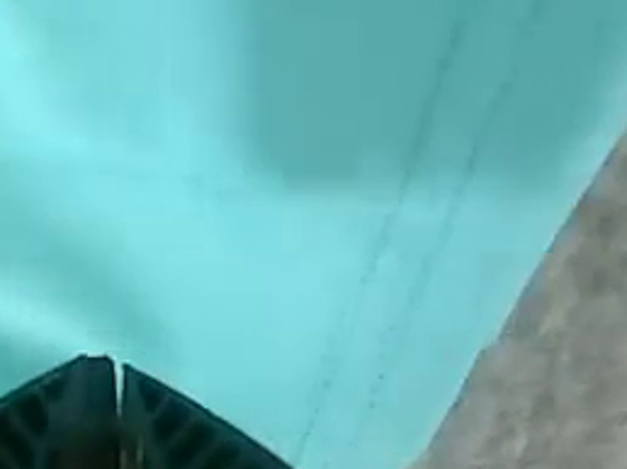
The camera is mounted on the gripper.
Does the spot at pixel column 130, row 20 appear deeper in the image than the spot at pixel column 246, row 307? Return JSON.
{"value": false}

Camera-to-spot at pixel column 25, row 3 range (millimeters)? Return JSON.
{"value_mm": 144}

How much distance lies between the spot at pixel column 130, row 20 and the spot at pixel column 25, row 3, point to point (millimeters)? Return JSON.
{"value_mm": 14}

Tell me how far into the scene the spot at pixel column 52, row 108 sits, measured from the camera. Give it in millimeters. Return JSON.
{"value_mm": 154}

